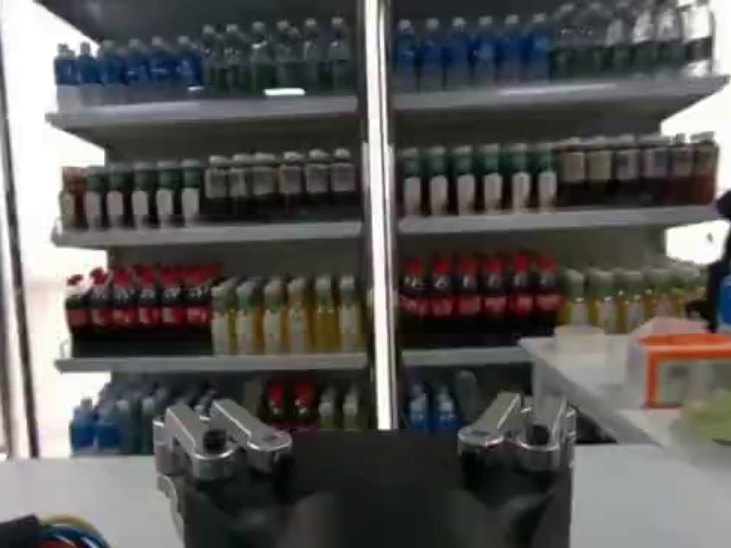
**Give the depth of point (646,349) relative to the camera. [centimetres] A rough figure will do.**
74

**Compute the depth of point (459,186) in camera coordinates. [centimetres] A rough figure will do.**
136

**What distance is point (139,365) from the camera at (centimetres)? A rough figure will do.**
134

**Find the real distance, not the image one, between point (171,341) and point (212,231). [centimetres] A rough figure will do.**
35

**What distance is point (212,231) from the camera at (centimetres)? A rough figure will do.**
133

**Is point (414,298) less than 200 cm away from where the picture was taken?**
yes

**Tell me the distance between the camera and point (171,341). [centimetres] A rough figure will do.**
140

**Not the pixel distance, the real one: how far is point (646,349) from point (459,186) (centimetres)? A rough figure will do.**
73

